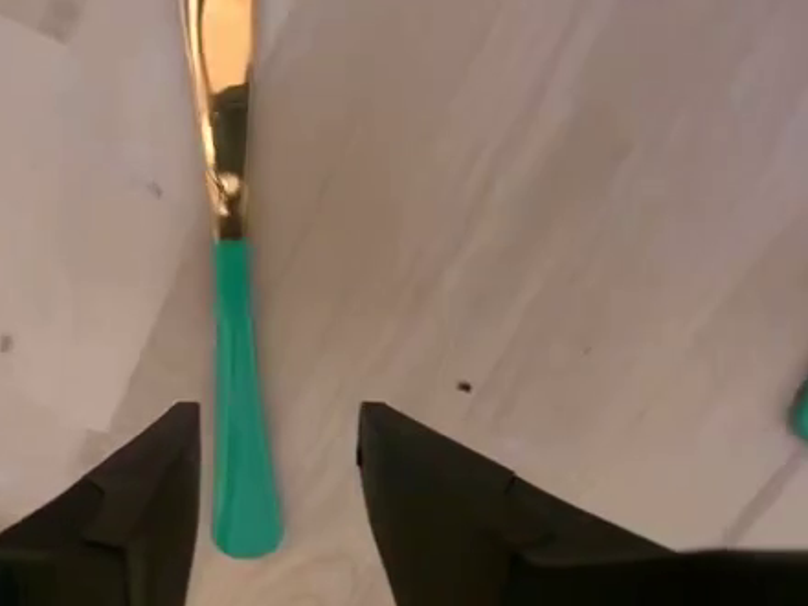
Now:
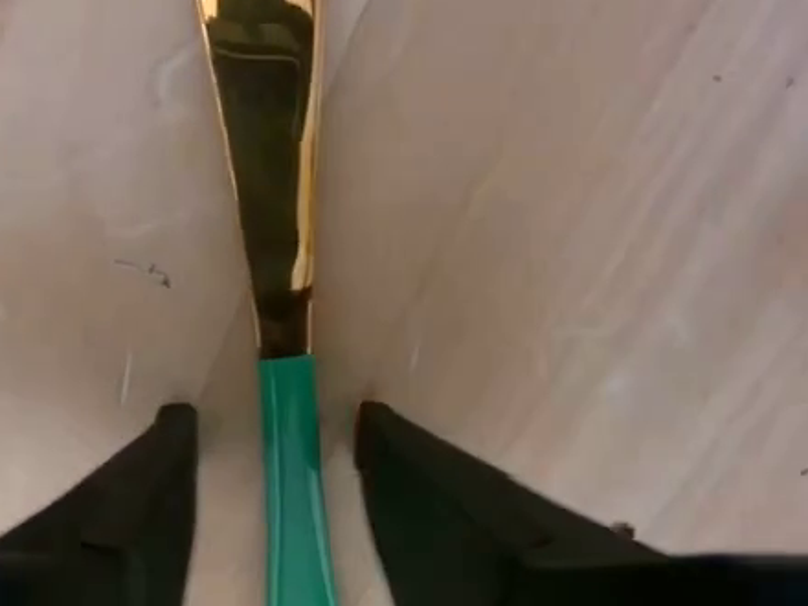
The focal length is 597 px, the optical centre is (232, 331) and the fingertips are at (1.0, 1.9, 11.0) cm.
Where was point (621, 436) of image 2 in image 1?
[456, 320]
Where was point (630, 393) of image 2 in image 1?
[462, 289]
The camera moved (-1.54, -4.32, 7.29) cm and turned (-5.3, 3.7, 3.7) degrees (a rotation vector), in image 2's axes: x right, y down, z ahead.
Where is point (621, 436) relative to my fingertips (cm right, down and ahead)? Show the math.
Same point in image 1: (456, 320)
Lens distortion: small
Corrected for the turn = (456, 320) rotated by (5.3, -3.7, -3.7) degrees = (411, 252)
Shift in x = 411 - 621 = -210 px
Pixels from centre = 411 - 232 = 179 px
Depth = (focal length · move right - pixels from centre · move ahead) / shift = (597 · (-1.54) - 179 · 7.29) / (-210) = (-919.38 - 1304.91) / (-210) = -2224.29 / (-210) = 10.6 cm
Right of the camera = (x - centre x) · depth / focal length = (621 - 232) · 10.6 / 597 = 6.9 cm
Down from the camera = (y - centre y) · depth / focal length = (436 - 331) · 10.6 / 597 = 1.9 cm
Offset = (right, down, depth) - fingertips = (6.9, 1.9, 10.6) - (1.0, 1.9, 11.0) = (5.9, 0.0, -0.4) cm
Between the fingers? no
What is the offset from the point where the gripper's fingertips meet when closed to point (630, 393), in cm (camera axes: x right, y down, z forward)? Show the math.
Same point in image 1: (462, 289)
Lens distortion: small
Corrected for the turn = (462, 289) rotated by (5.3, -3.7, -3.7) degrees = (416, 221)
Shift in x = 416 - 630 = -214 px
Pixels from centre = 416 - 232 = 184 px
Depth = (focal length · move right - pixels from centre · move ahead) / shift = (597 · (-1.54) - 184 · 7.29) / (-214) = (-919.38 - 1341.36) / (-214) = -2260.74 / (-214) = 10.6 cm
Right of the camera = (x - centre x) · depth / focal length = (630 - 232) · 10.6 / 597 = 7.1 cm
Down from the camera = (y - centre y) · depth / focal length = (393 - 331) · 10.6 / 597 = 1.1 cm
Offset = (right, down, depth) - fingertips = (7.1, 1.1, 10.6) - (1.0, 1.9, 11.0) = (6.1, -0.8, -0.4) cm
Between the fingers? no
